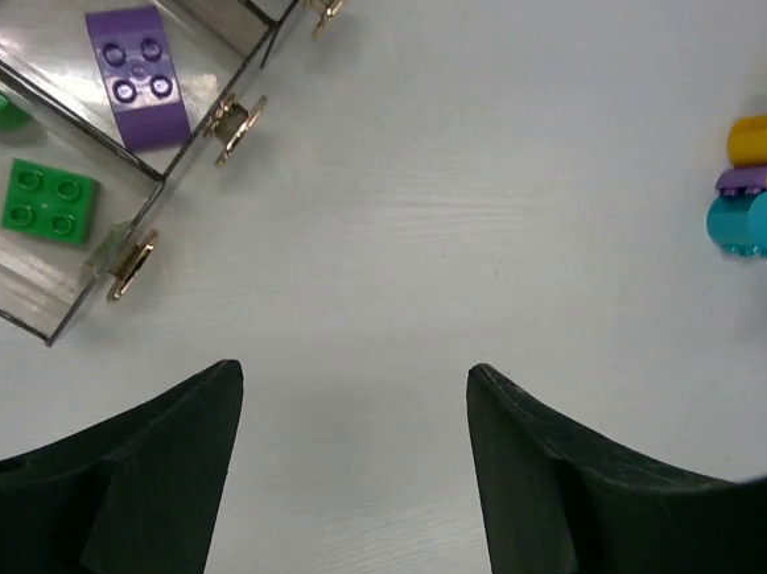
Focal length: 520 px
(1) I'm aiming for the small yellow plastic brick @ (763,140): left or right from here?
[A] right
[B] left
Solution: [A] right
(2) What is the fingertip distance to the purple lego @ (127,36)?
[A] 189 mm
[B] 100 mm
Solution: [A] 189 mm
